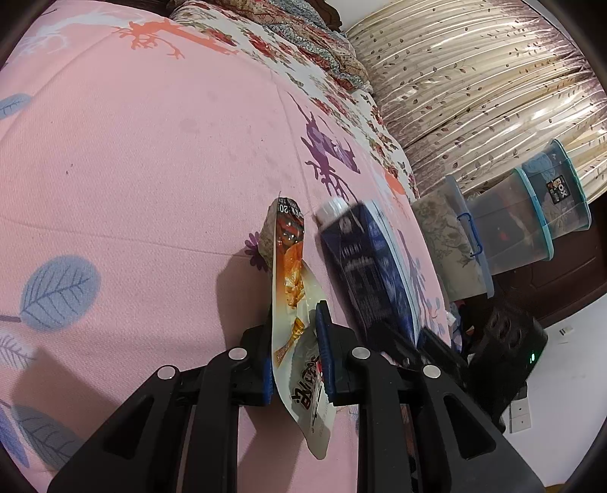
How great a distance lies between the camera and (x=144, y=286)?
0.09 meters

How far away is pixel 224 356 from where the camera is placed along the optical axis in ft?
0.24

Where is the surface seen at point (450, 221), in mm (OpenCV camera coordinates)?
(556, -120, 704)

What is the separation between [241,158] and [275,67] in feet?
2.12

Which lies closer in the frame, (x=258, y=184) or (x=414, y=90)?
(x=258, y=184)

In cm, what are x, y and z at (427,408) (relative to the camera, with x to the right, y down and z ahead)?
(3.8, 4.5, 4.9)

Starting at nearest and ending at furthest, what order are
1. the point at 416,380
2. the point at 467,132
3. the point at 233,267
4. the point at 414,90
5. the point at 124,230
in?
the point at 416,380, the point at 124,230, the point at 233,267, the point at 467,132, the point at 414,90

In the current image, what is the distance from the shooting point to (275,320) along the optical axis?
0.09 metres

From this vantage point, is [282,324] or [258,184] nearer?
[282,324]

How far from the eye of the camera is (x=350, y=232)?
16.8 centimetres

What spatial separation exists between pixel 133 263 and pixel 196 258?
0.111 ft

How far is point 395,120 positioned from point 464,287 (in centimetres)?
136.2

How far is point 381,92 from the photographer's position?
4.707 feet

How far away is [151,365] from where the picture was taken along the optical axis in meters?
0.07

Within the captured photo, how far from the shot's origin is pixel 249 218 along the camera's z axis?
149mm

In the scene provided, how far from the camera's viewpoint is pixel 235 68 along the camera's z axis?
0.23 metres

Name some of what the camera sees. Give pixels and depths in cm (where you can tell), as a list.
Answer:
- pink bedsheet [133,171]: 9.7 cm
- snack wrapper [294,303]: 9.4 cm
- curtain [474,76]

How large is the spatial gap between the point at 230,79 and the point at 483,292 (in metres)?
0.92
